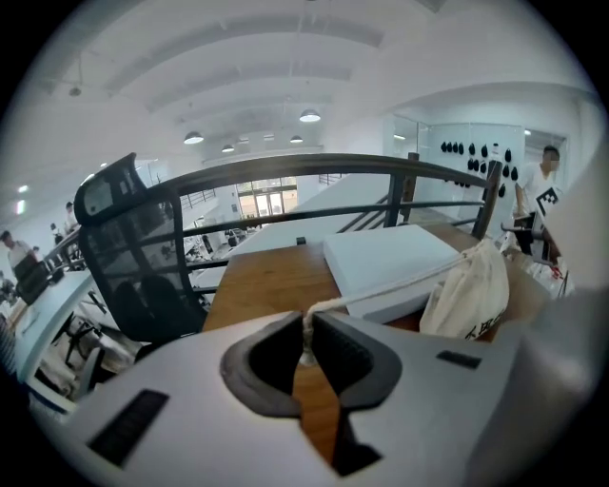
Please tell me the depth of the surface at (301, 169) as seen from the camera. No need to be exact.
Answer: 19 in.
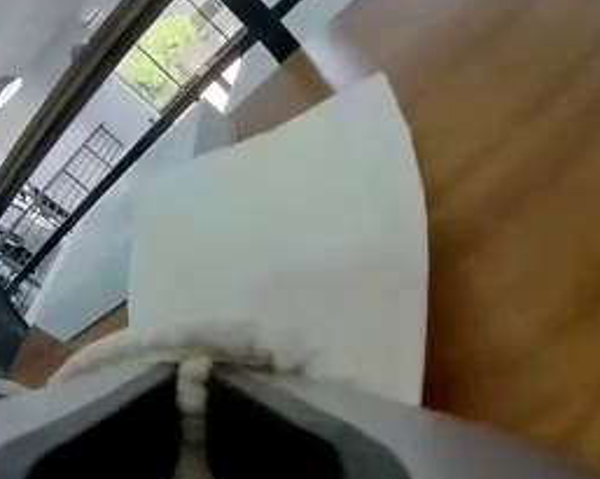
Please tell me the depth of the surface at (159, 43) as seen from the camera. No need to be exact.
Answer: 210 in.
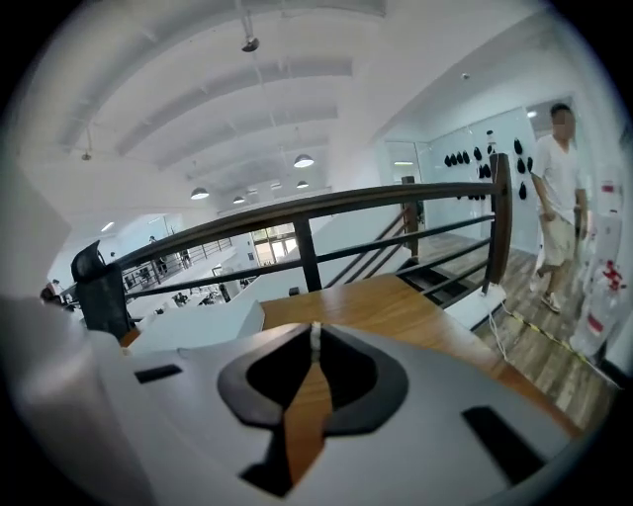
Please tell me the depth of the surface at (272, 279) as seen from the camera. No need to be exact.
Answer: 85 in.
